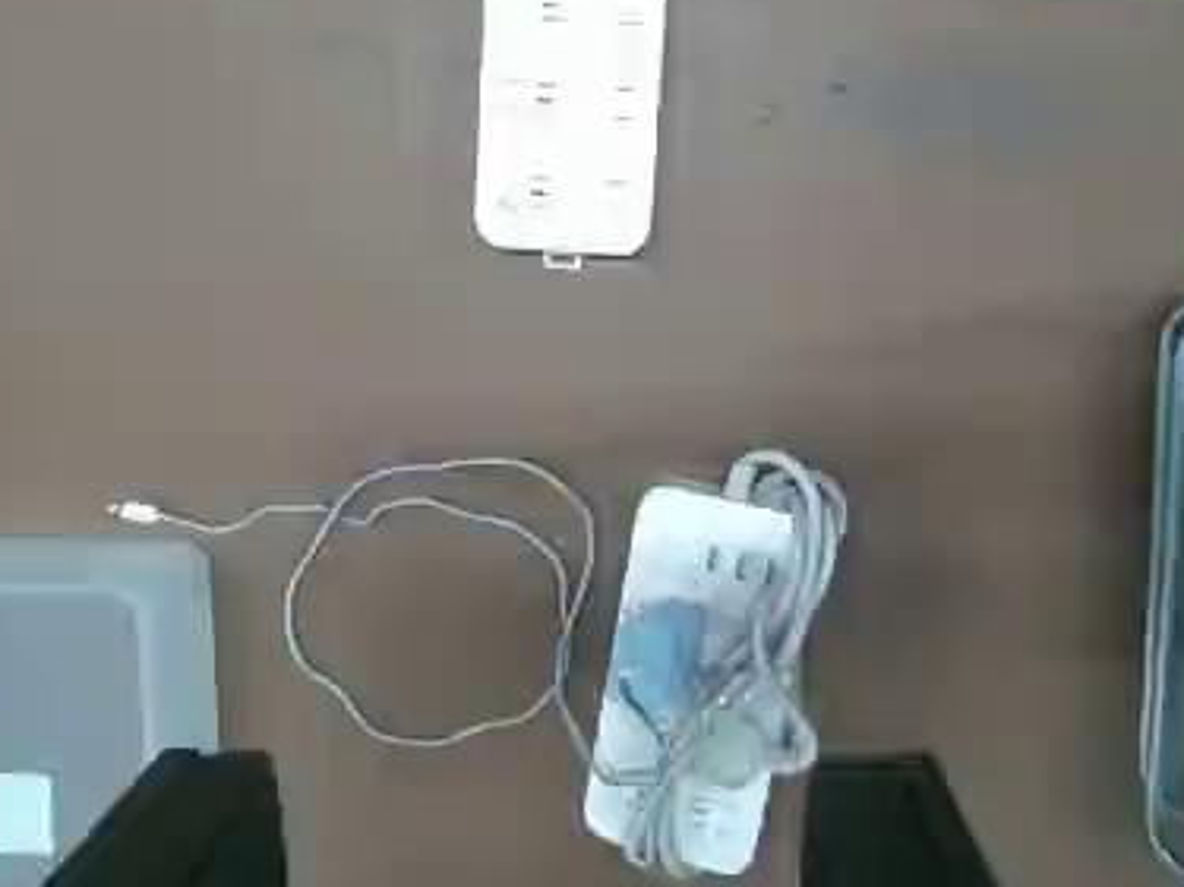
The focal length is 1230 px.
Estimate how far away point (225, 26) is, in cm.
57.0
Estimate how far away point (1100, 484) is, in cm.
59.8
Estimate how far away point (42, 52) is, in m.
0.573
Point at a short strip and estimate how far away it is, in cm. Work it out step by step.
Position in the image: (730, 569)
Endpoints: (681, 875), (758, 453)
Size in pixels = sqrt((758 - 681)**2 + (875 - 453)**2) = 429 px
True size ~ 21.1 cm
Distance = focal length * true size / size in pixels = 1230 * 21.1 / 429 = 60.5 cm
